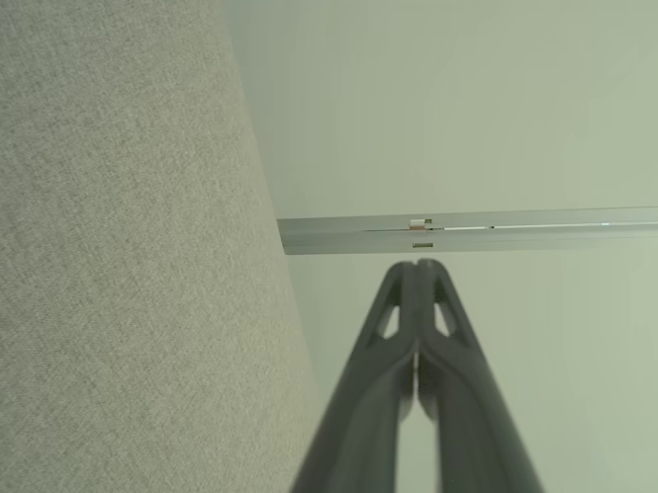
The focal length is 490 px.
depth check: the point at (116, 394) vs the point at (282, 26), which is farther The point at (282, 26).
camera to the point at (117, 282) distance pls 8.9 in.
How far does the point at (636, 456) lie from the point of view of this shot? 36.6 in.
Where along the depth axis is the point at (307, 183), counting from the camera? 30.6 in.
How much more remote from the camera is the point at (291, 325) than the point at (86, 79)? 10.3 in.
What is the Euclidean distance between the point at (117, 282) and the point at (116, 394)? 2.0 in.
